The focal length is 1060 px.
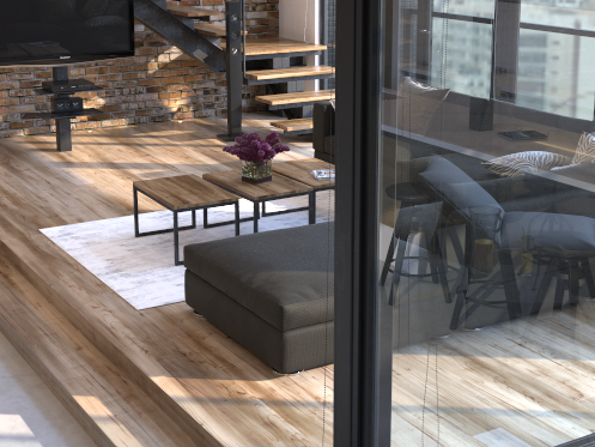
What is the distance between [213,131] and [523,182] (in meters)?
7.34

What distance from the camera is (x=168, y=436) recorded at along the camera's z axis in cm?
430

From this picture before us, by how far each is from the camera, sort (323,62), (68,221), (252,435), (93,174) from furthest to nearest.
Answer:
(323,62), (93,174), (68,221), (252,435)

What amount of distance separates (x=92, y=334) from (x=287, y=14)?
231 inches

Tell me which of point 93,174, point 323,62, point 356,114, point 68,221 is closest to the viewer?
point 356,114

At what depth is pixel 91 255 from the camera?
20.3 ft

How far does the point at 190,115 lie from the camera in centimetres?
1032

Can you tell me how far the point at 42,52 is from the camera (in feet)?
27.8

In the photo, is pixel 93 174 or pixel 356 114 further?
pixel 93 174

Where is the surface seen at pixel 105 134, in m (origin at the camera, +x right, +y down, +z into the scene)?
(-1.73, -0.80, 9.59)

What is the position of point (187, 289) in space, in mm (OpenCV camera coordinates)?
(-544, 324, 5286)

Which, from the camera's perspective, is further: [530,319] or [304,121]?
[304,121]

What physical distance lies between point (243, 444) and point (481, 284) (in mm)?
1592

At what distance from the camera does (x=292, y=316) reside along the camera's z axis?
14.7 feet

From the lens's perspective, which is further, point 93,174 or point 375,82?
point 93,174

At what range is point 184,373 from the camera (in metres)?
4.64

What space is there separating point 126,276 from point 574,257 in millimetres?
3754

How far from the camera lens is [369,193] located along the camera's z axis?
10.2 ft

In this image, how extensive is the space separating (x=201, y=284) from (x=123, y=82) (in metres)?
5.15

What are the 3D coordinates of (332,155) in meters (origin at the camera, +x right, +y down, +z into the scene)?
(0.25, -0.50, 7.76)

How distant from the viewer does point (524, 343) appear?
8.66ft

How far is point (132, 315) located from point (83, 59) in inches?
154

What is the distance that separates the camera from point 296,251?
503cm
